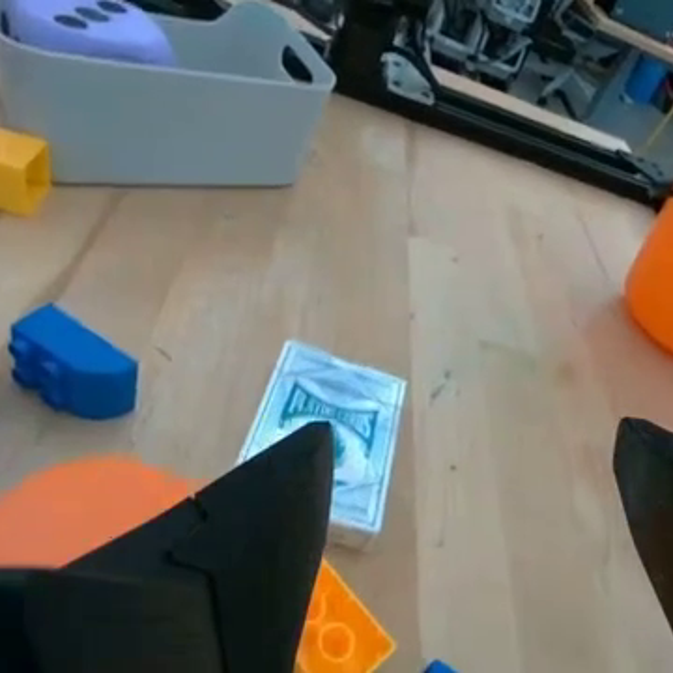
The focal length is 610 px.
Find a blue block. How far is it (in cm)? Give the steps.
Pixel: (68, 365)
Edges: (47, 404), (95, 333)
Span in pixels = sqrt((95 - 47)^2 + (404 - 333)^2) = 86 px
True span ≈ 3.6 cm
Distance = focal length * true span / span in pixels = 610 * 3.6 / 86 = 25.5 cm
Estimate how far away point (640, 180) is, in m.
0.675
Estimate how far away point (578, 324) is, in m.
0.454
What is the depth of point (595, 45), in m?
3.375
